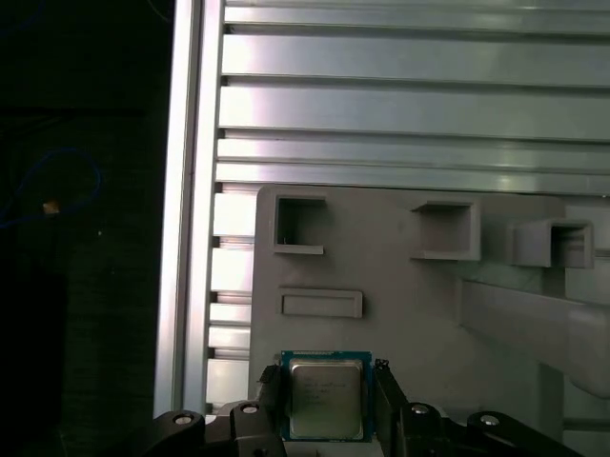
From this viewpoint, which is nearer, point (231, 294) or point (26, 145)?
point (231, 294)

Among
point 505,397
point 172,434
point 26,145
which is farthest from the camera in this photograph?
point 26,145

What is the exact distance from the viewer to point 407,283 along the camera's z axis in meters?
0.26

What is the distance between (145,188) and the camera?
1156mm

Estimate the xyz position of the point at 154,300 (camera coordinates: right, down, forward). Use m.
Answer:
(-0.455, 0.203, 1.135)

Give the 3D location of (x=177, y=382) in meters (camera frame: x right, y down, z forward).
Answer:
(-0.092, 0.108, 0.272)

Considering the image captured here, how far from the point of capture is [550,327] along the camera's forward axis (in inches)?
6.04

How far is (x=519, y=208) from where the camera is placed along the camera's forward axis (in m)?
0.27

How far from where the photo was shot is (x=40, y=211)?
3.791 feet

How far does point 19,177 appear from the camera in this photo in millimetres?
1160

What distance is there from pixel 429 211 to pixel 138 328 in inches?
43.07

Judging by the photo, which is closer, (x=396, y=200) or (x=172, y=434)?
(x=172, y=434)

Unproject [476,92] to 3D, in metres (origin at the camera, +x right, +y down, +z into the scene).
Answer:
(0.126, -0.103, 0.275)

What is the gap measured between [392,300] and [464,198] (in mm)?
84

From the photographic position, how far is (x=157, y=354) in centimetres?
27.1

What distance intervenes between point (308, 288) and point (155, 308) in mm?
1004

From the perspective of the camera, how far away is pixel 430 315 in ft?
0.86

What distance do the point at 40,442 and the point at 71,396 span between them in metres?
0.17

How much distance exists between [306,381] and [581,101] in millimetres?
285

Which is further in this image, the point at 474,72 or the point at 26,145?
the point at 26,145

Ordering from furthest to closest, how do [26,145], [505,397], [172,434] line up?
[26,145]
[505,397]
[172,434]

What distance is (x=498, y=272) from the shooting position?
0.860 feet

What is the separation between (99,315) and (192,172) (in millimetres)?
1054
